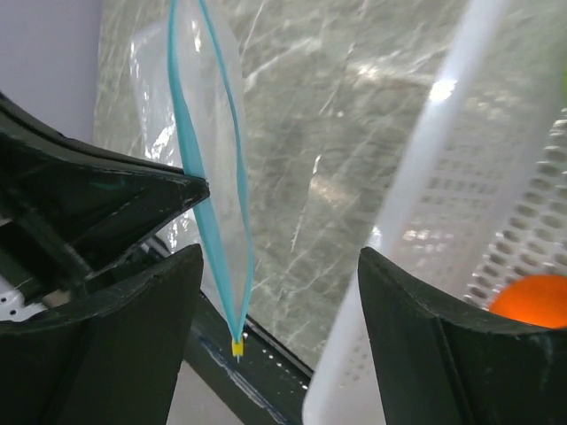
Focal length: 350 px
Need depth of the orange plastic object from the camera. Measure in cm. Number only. 18.8
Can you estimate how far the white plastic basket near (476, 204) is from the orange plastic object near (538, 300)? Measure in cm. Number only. 6.4
